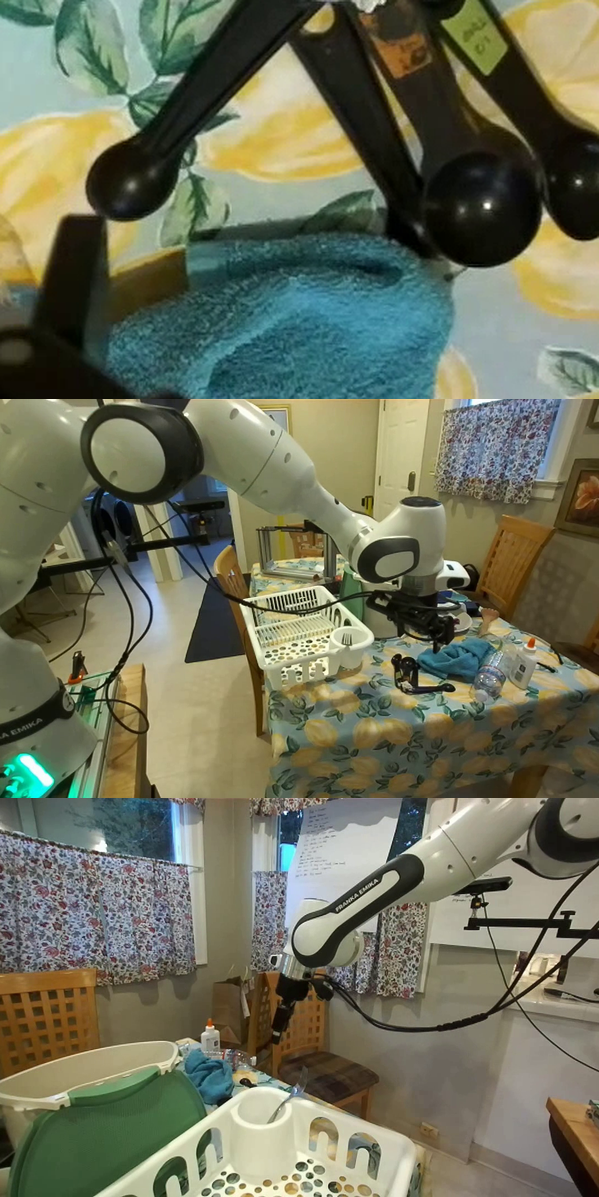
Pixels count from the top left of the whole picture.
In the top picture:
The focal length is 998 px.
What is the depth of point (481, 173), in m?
0.341
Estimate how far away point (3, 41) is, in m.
0.331
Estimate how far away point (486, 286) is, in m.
0.393
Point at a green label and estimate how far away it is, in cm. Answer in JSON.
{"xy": [475, 32], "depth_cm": 32.0}
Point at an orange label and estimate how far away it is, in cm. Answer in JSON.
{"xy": [400, 52], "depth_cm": 32.4}
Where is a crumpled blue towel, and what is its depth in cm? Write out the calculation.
Location: (302, 336)
Opposite edges: (188, 280), (433, 398)
Apparent size = √((433 - 188)² + (398 - 280)²) = 272 px
Real size ≈ 10.3 cm
Depth = focal length · real size / apparent size = 998 · 10.3 / 272 = 37.8 cm
